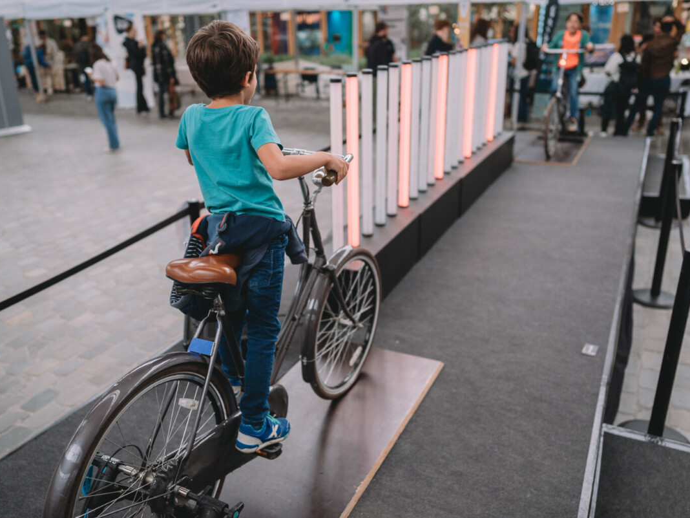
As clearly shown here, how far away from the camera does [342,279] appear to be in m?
2.70

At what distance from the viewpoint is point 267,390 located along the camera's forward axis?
6.85ft

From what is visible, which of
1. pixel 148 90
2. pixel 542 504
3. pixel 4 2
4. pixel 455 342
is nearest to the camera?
pixel 542 504

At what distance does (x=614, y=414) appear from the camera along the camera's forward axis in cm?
326

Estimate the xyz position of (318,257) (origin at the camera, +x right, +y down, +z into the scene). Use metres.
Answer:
(-0.11, -0.01, 2.52)

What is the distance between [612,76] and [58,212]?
827 cm

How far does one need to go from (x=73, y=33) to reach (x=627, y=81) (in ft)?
59.3

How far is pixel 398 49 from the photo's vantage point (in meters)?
14.2

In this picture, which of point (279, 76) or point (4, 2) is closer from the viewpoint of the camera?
point (4, 2)

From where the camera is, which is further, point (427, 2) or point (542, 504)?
point (427, 2)

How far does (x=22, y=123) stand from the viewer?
436 inches

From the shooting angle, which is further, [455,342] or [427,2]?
[427,2]

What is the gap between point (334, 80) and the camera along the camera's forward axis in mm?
2975

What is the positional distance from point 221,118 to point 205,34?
0.24 m

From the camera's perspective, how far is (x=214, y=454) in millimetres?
1952

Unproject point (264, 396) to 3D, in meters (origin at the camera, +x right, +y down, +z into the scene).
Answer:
(-0.28, 0.47, 2.08)

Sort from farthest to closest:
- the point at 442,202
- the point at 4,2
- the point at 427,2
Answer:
the point at 4,2 > the point at 427,2 > the point at 442,202

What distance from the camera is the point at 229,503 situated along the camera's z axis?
7.39ft

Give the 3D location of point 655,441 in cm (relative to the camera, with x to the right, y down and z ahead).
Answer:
(140, 82, 269)

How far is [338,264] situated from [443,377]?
35.2 inches

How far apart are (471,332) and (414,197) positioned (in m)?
1.39

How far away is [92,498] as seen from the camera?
1676 millimetres

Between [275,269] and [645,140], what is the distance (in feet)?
24.0
